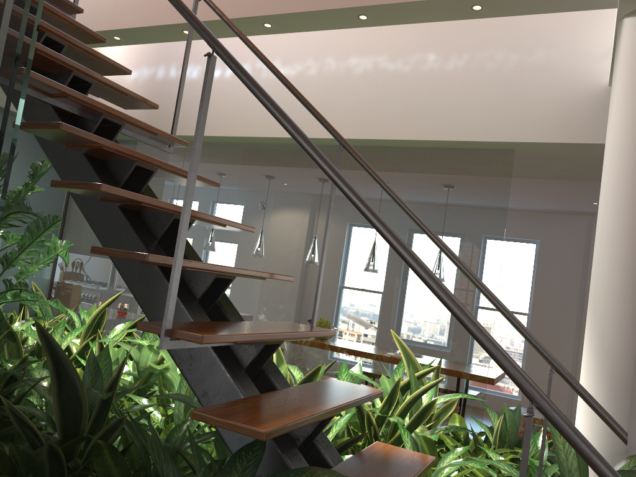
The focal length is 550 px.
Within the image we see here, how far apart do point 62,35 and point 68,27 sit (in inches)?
13.8

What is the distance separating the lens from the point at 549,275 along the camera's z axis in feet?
23.8

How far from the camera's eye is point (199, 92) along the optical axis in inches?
160

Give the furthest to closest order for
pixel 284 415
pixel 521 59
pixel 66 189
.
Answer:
pixel 521 59, pixel 66 189, pixel 284 415

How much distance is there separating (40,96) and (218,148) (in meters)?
2.30

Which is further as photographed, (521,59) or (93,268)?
(93,268)

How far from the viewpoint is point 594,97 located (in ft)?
9.51

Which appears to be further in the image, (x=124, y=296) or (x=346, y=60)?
(x=124, y=296)

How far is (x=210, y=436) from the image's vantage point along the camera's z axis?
1.86m

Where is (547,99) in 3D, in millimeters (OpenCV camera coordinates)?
(1249, -759, 2999)

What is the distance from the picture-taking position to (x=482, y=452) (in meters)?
2.65

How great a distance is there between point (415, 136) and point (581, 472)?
2030mm

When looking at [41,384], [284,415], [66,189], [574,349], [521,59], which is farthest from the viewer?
[574,349]

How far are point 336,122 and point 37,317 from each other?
82.4 inches

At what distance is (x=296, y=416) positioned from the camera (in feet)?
4.31

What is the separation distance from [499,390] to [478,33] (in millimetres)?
5505

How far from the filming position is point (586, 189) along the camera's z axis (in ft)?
16.3

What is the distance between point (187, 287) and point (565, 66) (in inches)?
95.4

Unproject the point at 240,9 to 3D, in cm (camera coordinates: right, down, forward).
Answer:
(-42, -126, 301)

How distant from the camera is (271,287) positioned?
147 inches

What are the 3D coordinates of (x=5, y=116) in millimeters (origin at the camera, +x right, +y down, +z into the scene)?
(-719, -281, 1269)

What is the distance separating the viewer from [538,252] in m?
7.40

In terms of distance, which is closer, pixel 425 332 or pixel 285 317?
pixel 425 332
